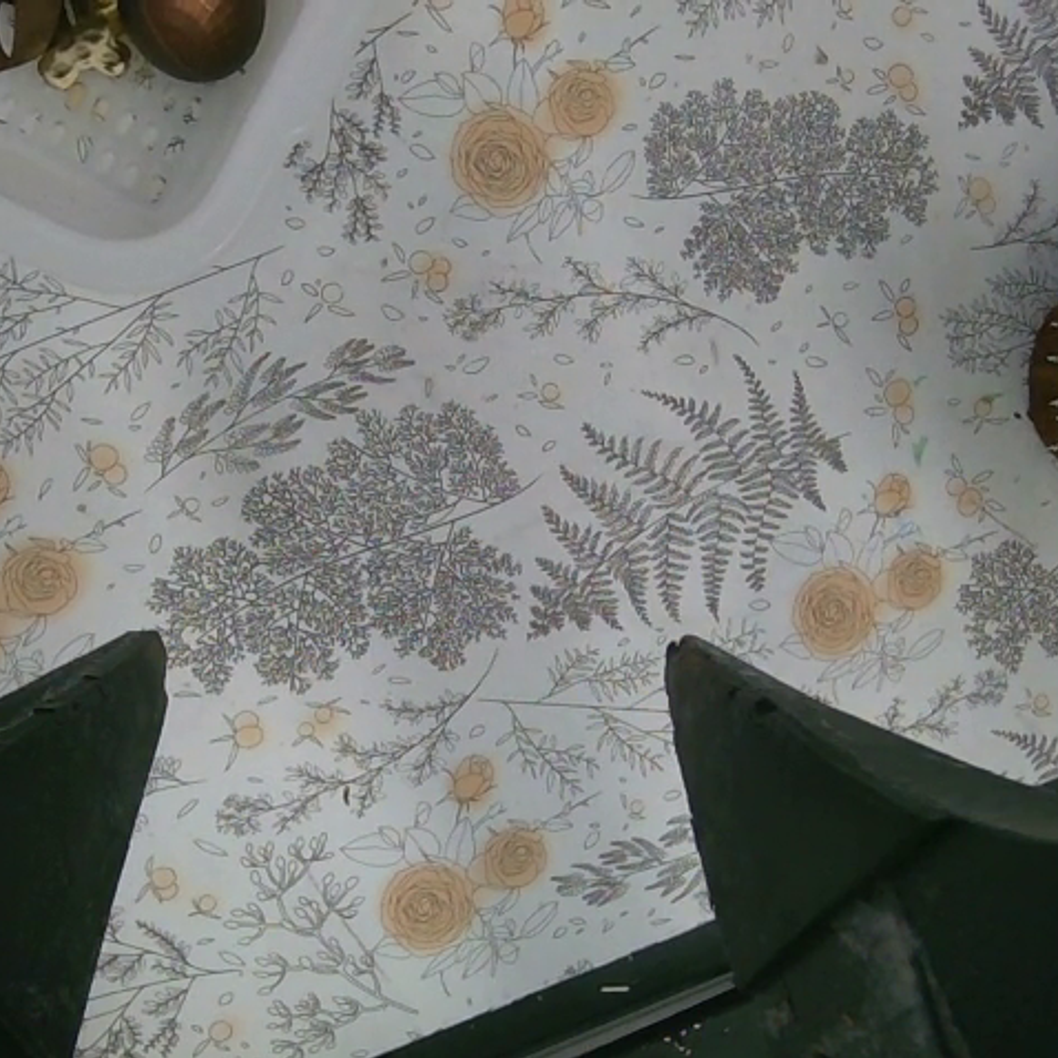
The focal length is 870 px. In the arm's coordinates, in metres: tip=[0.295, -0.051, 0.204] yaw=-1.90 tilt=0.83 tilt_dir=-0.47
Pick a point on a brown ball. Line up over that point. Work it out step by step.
Brown ball: pixel (189, 38)
Going straight down, the gripper lands at: (339, 565)
Error right in the picture ≈ -0.053 m
Error up in the picture ≈ 0.173 m
Picture right, in the arm's axes = (cos(yaw), sin(yaw)) = (cos(-1.90), sin(-1.90)) = (-0.323, -0.946)
Picture up, in the arm's axes = (-sin(yaw), cos(yaw)) = (0.946, -0.323)
Move = error right × picture right + error up × picture up = -0.053 × (-0.323, -0.946) + 0.173 × (0.946, -0.323) = (0.181, -0.006) m
Goal = tip + move = (0.295, -0.051) + (0.181, -0.006) = (0.476, -0.057) m
Distance to move = √(0.181² + (-0.006)²) = 0.181 m
Lined up already (within 0.02 m)? 0.181 ≥ 0.02, so no
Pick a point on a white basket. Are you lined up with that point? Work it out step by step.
White basket: pixel (120, 182)
Going straight down, the gripper lands at: (339, 565)
Error right in the picture ≈ -0.082 m
Error up in the picture ≈ 0.141 m
Picture right, in the arm's axes = (cos(yaw), sin(yaw)) = (cos(-1.90), sin(-1.90)) = (-0.323, -0.946)
Picture up, in the arm's axes = (-sin(yaw), cos(yaw)) = (0.946, -0.323)
Move = error right × picture right + error up × picture up = -0.082 × (-0.323, -0.946) + 0.141 × (0.946, -0.323) = (0.160, 0.032) m
Goal = tip + move = (0.295, -0.051) + (0.160, 0.032) = (0.455, -0.019) m
Distance to move = √(0.160² + 0.032²) = 0.163 m
Lined up (within 0.02 m)? 0.163 ≥ 0.02, so no
